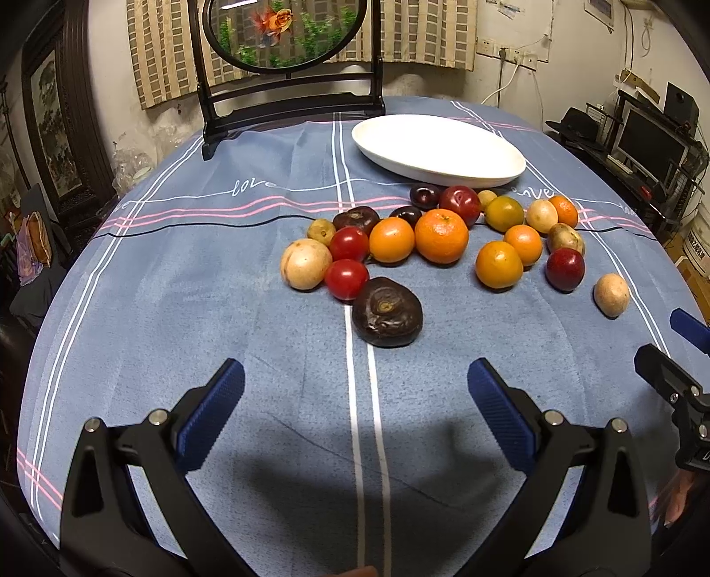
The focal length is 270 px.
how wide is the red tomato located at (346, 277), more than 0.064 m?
No.
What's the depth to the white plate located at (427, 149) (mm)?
373 mm.
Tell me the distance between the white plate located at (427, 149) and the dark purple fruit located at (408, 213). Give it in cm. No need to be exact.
21 cm.
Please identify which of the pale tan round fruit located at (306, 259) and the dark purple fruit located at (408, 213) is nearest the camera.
The pale tan round fruit.
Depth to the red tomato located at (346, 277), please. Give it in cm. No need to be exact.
18 cm.
